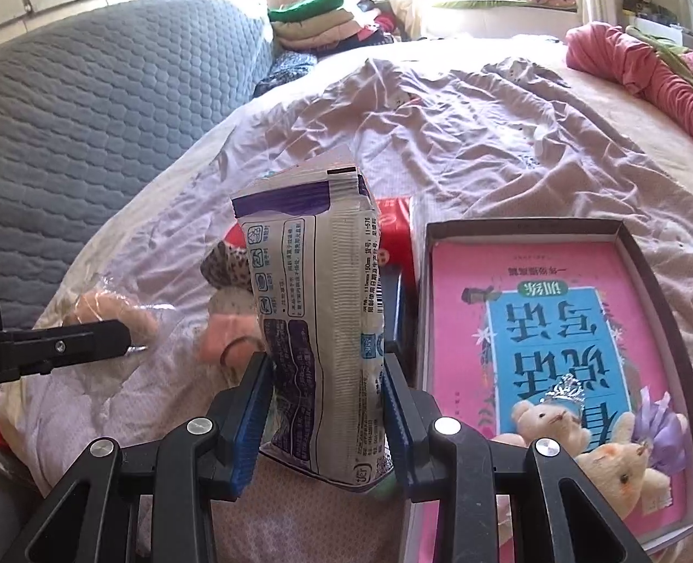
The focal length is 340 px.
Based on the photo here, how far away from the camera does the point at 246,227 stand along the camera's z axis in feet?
0.360

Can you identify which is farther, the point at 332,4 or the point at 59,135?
the point at 332,4

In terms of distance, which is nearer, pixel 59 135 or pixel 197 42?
pixel 59 135

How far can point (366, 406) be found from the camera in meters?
0.104

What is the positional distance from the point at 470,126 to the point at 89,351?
24.16 inches

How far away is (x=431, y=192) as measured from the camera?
0.418m

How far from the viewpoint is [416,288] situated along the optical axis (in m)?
0.270

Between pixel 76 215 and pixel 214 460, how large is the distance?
720mm

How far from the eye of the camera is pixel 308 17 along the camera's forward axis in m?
1.414

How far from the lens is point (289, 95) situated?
96.7cm

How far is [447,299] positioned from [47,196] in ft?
2.372

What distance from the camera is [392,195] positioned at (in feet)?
1.431

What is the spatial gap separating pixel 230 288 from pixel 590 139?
1.884 ft

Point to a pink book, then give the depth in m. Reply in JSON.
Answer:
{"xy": [542, 327], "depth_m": 0.244}

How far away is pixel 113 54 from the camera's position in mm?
582

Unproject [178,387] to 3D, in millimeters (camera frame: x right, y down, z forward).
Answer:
(-160, 102, 284)

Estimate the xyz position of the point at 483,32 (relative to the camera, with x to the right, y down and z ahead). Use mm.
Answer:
(1155, -2007, 2024)

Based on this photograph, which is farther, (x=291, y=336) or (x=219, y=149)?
(x=219, y=149)

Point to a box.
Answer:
(657, 297)
